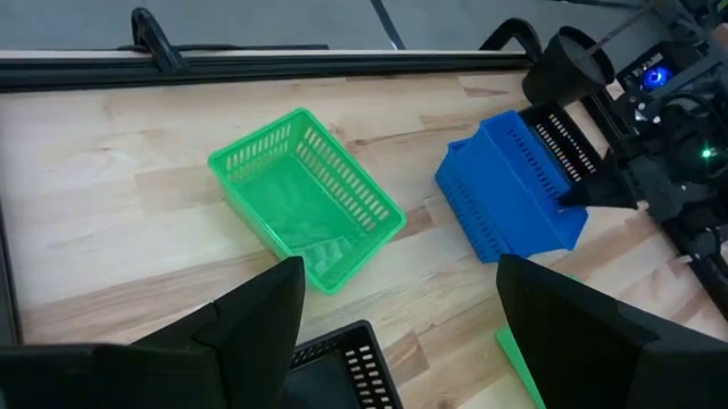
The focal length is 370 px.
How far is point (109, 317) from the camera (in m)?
0.272
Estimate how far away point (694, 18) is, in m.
3.490
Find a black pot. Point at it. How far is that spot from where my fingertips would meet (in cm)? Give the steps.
Where the fingertips would meet: at (401, 272), depth ≈ 11.0 cm
Black pot: at (560, 80), depth ≈ 57.9 cm
Ahead = object depth - fingertip depth = 57.9 - 11.0 = 46.9 cm
Right of the fingertips ≈ 29.5 cm
Down from the fingertips ≈ -22.2 cm
Total distance = √(ahead² + right² + down²) = √(46.9² + 29.5² + (-22.2)²) = 59.7 cm
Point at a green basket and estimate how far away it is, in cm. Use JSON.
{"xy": [304, 194], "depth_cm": 38.3}
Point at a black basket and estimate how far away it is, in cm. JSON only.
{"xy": [339, 378], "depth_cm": 32.2}
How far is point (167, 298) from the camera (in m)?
0.293
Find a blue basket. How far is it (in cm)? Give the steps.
Pixel: (502, 180)
Edges: (475, 133), (541, 251)
Size in pixels = √((541 - 475)² + (251 - 133)²) = 135 px
Physical size ≈ 14.2 cm
Depth = focal length × physical size / size in pixels = 370 × 14.2 / 135 = 38.9 cm
